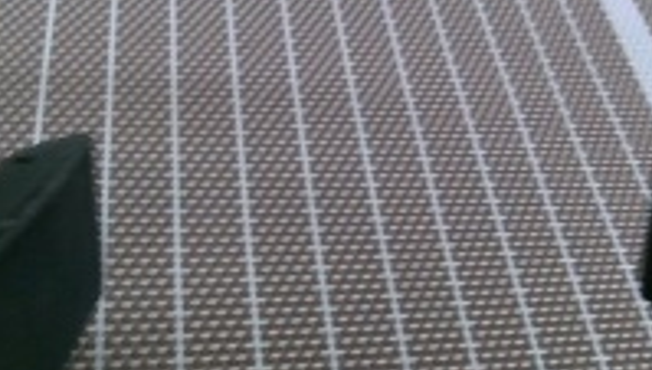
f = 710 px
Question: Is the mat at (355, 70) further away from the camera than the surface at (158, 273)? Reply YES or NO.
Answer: YES.

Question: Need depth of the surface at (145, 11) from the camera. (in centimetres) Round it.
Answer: Seen from the camera, the surface at (145, 11) lies at a depth of 15 cm.

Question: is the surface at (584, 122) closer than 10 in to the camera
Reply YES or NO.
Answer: YES.

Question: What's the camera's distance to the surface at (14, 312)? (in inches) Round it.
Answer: The camera sees the surface at (14, 312) at a depth of 3 in.

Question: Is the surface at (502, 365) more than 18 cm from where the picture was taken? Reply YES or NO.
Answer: NO.

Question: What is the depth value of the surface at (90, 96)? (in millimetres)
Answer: The surface at (90, 96) sits 139 mm from the camera.

